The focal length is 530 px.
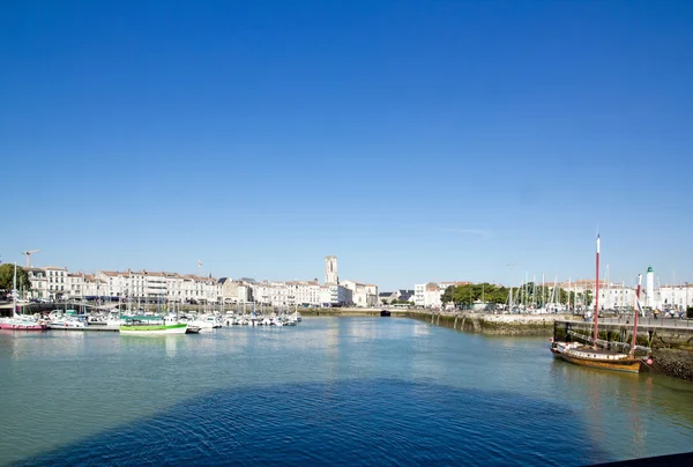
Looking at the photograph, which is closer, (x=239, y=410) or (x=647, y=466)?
(x=647, y=466)

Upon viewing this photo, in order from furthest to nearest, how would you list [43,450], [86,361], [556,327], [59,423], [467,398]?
[556,327], [86,361], [467,398], [59,423], [43,450]

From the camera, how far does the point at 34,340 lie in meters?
54.2

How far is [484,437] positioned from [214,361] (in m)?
26.2

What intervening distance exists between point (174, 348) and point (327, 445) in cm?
3568

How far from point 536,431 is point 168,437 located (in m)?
14.1

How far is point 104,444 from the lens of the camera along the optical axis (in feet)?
60.4

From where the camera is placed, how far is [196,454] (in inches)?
687

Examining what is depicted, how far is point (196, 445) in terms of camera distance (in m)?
18.4

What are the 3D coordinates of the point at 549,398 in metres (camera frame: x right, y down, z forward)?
(10.49, 8.52, 27.23)

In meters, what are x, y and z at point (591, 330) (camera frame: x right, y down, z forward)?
(22.16, 8.71, 47.53)

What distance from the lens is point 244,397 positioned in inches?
1040

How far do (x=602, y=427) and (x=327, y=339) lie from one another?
46.4 meters

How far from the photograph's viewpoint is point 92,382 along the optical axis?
30.5 meters

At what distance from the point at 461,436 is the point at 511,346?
122 feet

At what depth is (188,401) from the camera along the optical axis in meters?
25.3

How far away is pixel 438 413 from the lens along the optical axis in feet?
77.2

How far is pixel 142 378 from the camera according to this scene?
1258 inches

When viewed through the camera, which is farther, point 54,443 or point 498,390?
point 498,390

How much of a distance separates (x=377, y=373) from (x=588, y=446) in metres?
17.5

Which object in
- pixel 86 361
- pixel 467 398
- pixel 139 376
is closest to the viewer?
pixel 467 398

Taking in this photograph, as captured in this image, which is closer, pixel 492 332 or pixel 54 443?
pixel 54 443

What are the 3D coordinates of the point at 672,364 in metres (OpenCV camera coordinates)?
(20.98, 8.43, 33.84)
